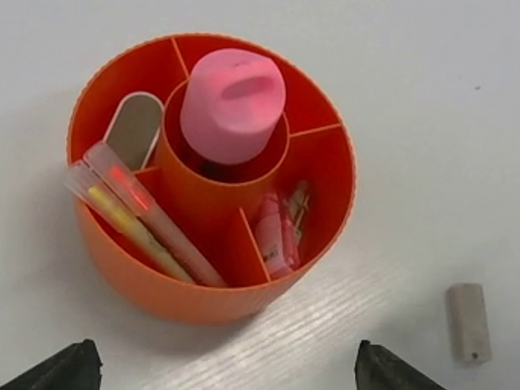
how far forward must the claw go to be level with the orange tub located at (309, 147)
I need it in centimeters.
19.2 centimetres more.
My fingers vs the orange tub located at (309, 147): how far apart, left to right? I need it in centimeters.
Estimate: 4.1 centimetres to the right.
